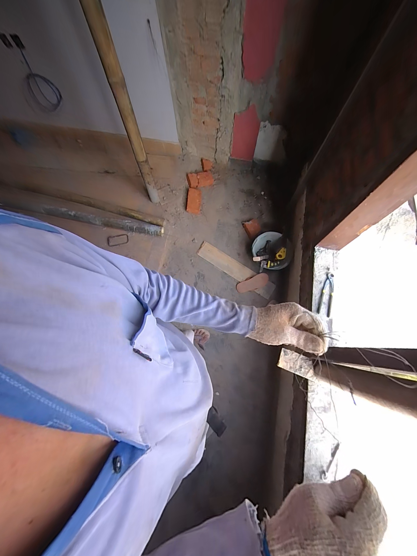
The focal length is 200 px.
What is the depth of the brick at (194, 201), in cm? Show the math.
Opposite edges: (195, 188), (192, 213)
True span parallel to the image plane: about 20.4 cm
Span in the image = sqrt((195 - 192)^2 + (213 - 188)^2) = 25 px
Distance from the camera = focal length * true span / span in the image = 200 * 20.4 / 25 = 163.2 cm
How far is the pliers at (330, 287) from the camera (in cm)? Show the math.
Opposite edges: (332, 273), (325, 316)
True span parallel to the image plane: about 20.4 cm
Span in the image = sqrt((332 - 325)^2 + (316 - 273)^2) = 44 px
Distance from the camera = focal length * true span / span in the image = 200 * 20.4 / 44 = 92.7 cm
